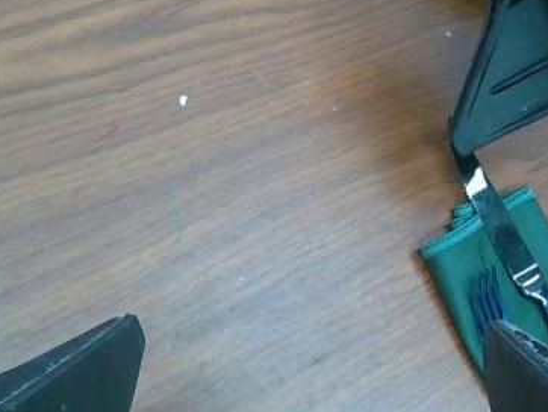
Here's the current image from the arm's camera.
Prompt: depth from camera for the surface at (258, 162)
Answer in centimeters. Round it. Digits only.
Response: 33

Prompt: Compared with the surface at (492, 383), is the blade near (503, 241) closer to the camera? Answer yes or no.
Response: No

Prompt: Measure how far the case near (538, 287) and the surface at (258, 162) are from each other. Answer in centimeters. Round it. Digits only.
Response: 18

